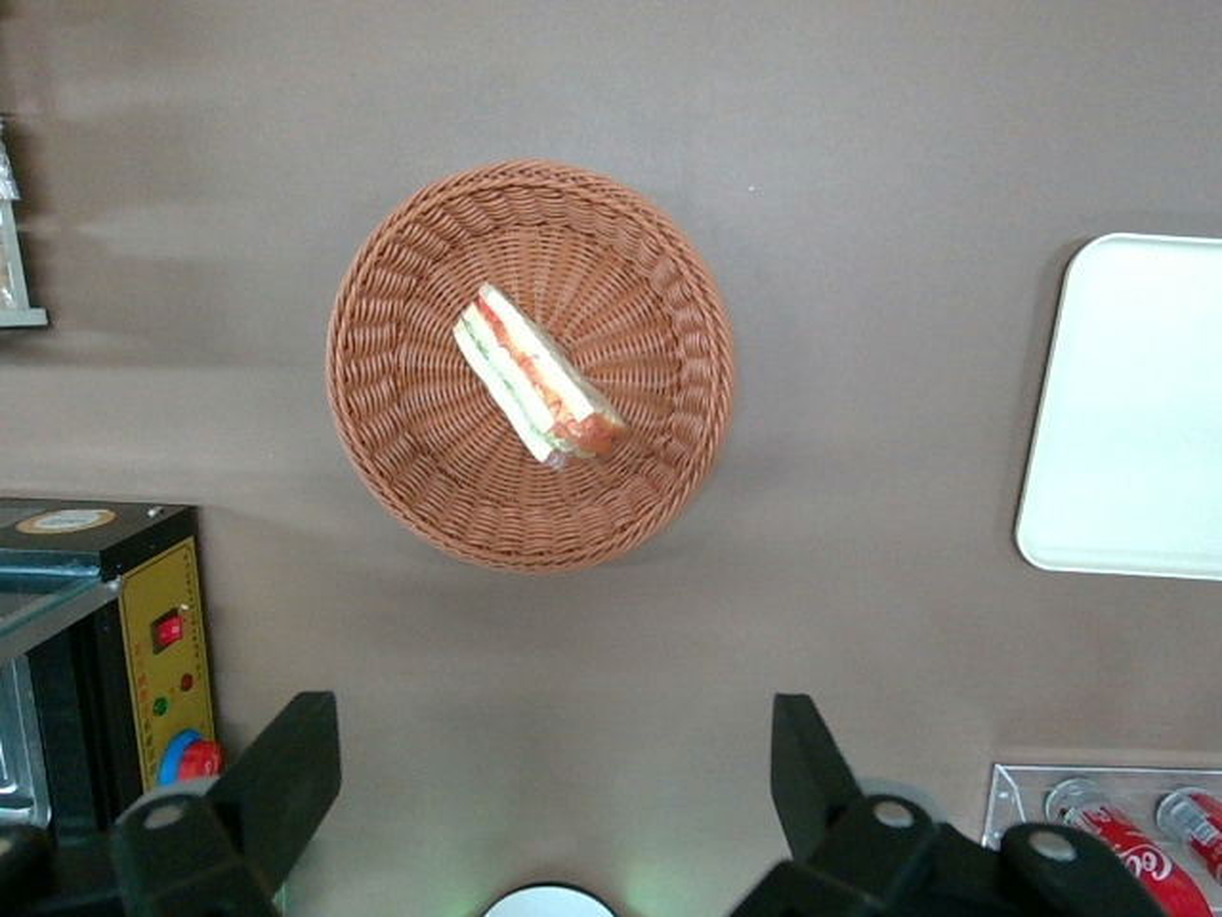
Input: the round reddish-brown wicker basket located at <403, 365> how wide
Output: about 12 inches
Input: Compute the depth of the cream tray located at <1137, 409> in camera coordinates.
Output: about 23 inches
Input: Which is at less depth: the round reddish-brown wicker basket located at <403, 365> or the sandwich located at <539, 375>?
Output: the sandwich
